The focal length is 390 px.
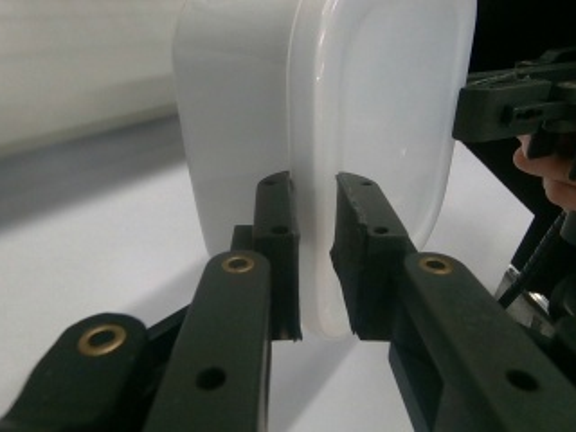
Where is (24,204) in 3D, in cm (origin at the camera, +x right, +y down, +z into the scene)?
(-14.8, -0.7, 21.8)

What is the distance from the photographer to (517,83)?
0.17m

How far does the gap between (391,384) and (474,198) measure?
0.29 m

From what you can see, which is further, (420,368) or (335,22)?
(335,22)

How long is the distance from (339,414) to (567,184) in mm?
187

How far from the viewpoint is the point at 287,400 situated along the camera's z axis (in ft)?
0.76

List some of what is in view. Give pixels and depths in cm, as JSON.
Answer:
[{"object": "container", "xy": [330, 135], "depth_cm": 11.0}]

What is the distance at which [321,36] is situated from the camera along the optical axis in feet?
0.33

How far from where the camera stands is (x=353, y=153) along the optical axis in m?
0.15

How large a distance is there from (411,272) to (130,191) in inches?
8.88

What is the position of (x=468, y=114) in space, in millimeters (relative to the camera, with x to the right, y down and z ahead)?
(81, -46, 175)

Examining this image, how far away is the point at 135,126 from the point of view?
0.29 m

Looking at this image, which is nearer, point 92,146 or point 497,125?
point 497,125

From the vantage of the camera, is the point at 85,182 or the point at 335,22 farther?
the point at 85,182

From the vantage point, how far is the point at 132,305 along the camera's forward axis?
218 mm

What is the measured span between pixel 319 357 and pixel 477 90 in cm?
18.2

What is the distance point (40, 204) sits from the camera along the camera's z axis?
0.22 m

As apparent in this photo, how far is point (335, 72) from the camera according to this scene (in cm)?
10.5
